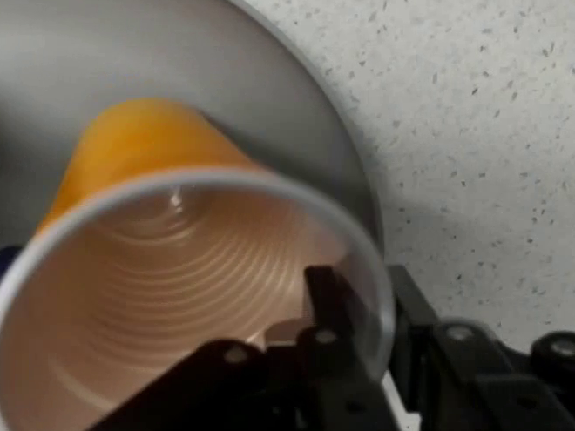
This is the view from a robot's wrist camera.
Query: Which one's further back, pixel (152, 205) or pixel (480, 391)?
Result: pixel (152, 205)
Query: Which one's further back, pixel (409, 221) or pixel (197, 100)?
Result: pixel (409, 221)
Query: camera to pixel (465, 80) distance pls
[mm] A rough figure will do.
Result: around 257 mm
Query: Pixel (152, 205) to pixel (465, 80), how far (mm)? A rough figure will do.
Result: around 131 mm
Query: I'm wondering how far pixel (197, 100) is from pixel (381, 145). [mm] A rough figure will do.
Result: around 76 mm
